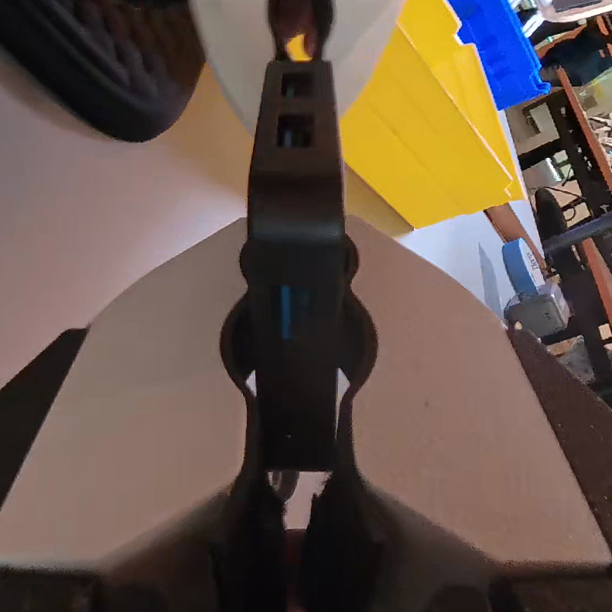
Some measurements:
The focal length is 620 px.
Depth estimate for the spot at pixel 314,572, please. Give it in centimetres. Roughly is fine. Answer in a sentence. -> Its depth is about 12cm.
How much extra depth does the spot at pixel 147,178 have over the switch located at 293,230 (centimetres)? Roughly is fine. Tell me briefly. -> Close to 21cm.
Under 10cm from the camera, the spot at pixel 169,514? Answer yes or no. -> Yes
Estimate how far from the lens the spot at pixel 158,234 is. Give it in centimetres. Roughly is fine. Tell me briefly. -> Around 28cm.
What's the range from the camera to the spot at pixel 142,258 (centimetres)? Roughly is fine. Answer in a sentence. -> Its depth is about 27cm.
